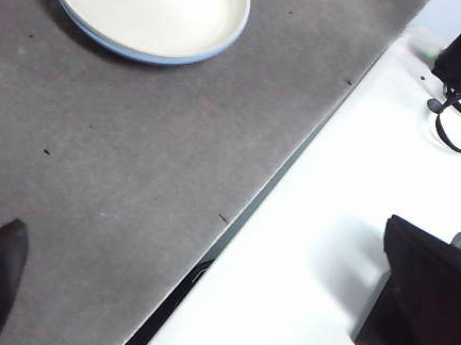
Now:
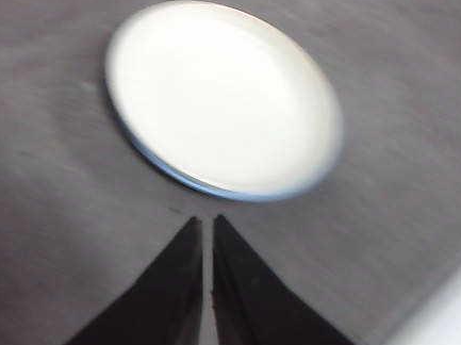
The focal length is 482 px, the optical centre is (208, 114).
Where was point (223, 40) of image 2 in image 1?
out of view
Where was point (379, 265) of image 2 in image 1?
[243, 158]
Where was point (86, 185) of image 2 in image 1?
out of view
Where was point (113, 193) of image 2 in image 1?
out of view
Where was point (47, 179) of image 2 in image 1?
out of view
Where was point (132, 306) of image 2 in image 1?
on the gripper
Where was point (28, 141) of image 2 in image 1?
out of view
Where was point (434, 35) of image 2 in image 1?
out of view
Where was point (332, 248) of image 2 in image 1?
[201, 153]
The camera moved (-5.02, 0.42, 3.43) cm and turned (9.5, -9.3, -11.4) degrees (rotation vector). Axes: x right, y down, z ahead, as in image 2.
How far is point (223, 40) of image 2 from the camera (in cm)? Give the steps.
Match in image 1: out of view, so can't triangulate
Depth ≈ 48.4 cm
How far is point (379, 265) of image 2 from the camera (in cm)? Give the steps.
Match in image 1: (243, 158)
Lens distortion: small
With the camera's turn undone = (243, 158) rotated by (-9.5, 9.3, 11.4) degrees = (307, 257)
Shift in x = 307 − 379 = -72 px
Pixels from centre = 307 − 208 = 99 px
Depth = (focal length × move right − pixels from centre × move ahead) ÷ shift = (482 × (-5.02) − 99 × 3.43) ÷ (-72) = (-2419.64 − 339.57) ÷ (-72) = -2759.21 ÷ (-72) = 38.3 cm
